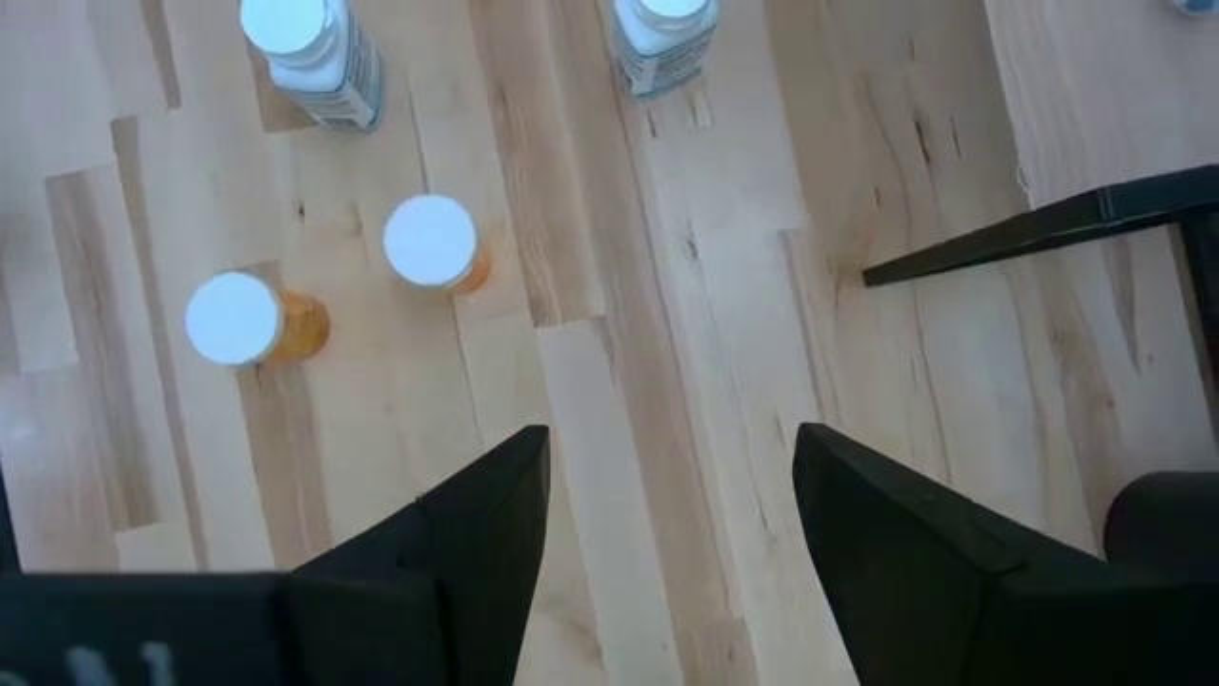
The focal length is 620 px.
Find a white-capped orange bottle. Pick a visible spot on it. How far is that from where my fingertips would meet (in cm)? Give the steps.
Where the fingertips would meet: pixel (676, 454), depth: about 10.9 cm
White-capped orange bottle: pixel (256, 324), depth: about 29.7 cm
Forward = object depth - fingertip depth = 29.7 - 10.9 = 18.8 cm
Right of the fingertips: about -18.5 cm
Down from the fingertips: about -3.0 cm
Total distance = sqrt(forward^2 + right^2 + down^2) = sqrt(18.8^2 + (-18.5)^2 + (-3.0)^2) = 26.5 cm
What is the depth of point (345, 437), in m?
0.362
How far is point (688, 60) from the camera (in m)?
0.341
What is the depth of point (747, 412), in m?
0.370
